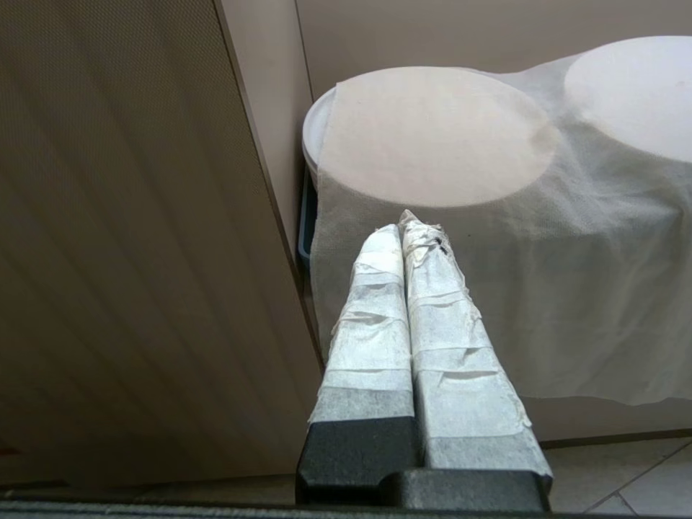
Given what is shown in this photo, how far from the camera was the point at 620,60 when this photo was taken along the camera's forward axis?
0.482 m

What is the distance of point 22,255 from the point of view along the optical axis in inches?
14.15

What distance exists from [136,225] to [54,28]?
0.444 ft

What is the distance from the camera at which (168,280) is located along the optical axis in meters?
0.381

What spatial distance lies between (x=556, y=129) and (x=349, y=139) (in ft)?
0.642

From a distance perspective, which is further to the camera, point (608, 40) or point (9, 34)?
point (608, 40)

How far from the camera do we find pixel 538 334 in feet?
1.482

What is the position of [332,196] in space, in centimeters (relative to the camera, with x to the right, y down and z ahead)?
(-1.1, -5.3, 39.4)

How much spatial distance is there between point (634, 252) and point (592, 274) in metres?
0.040

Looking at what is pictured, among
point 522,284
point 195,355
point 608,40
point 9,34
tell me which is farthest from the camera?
point 608,40

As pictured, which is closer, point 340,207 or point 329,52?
point 340,207

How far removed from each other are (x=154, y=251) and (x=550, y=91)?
1.353 ft

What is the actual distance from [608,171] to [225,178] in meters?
0.329

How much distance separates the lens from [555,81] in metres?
0.488

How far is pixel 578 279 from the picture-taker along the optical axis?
0.404m

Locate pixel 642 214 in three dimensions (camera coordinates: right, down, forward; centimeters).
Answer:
(25.3, -3.8, 38.4)

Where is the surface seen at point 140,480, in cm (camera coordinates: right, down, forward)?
(-30.1, 32.5, 68.9)

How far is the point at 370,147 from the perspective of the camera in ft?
1.387

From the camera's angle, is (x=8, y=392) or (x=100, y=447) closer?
(x=8, y=392)

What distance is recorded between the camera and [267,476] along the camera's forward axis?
69.8 cm

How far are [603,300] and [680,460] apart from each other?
0.431m

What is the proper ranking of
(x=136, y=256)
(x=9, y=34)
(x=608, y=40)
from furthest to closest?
1. (x=608, y=40)
2. (x=136, y=256)
3. (x=9, y=34)

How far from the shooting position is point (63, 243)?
0.351 meters
